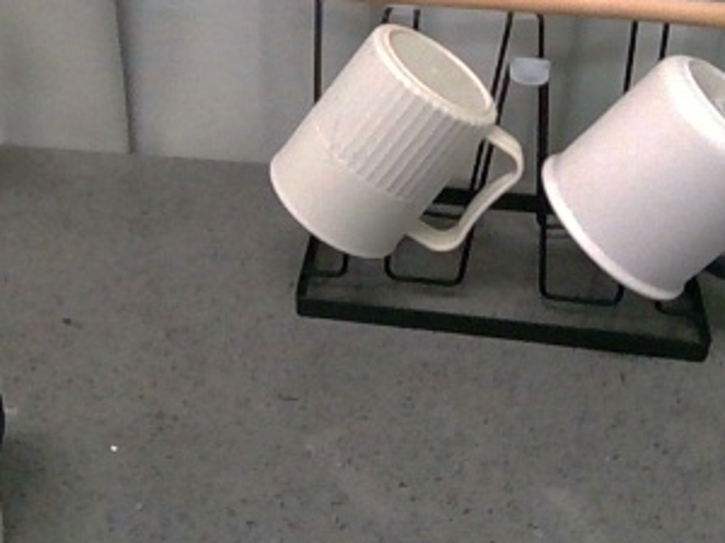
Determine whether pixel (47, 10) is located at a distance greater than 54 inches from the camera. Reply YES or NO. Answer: NO
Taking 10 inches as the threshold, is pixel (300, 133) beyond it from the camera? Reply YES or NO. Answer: YES
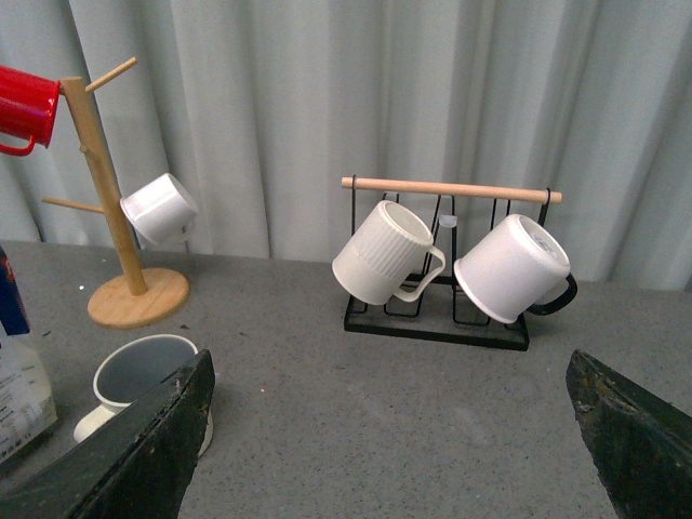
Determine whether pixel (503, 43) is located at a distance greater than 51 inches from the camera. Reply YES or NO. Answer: NO
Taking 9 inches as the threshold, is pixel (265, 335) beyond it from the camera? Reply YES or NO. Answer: YES
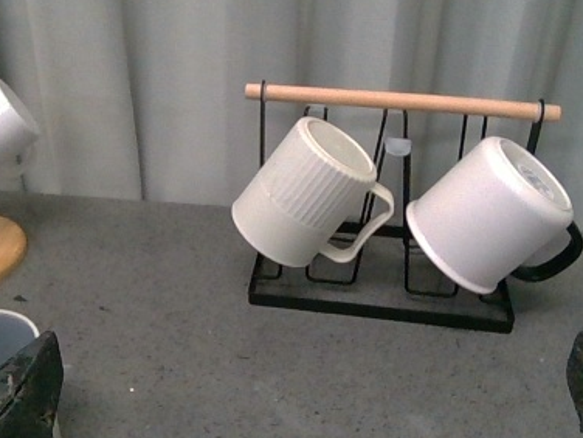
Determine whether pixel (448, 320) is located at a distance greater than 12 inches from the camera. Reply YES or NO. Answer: YES
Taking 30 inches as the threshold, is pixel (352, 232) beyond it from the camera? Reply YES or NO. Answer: NO
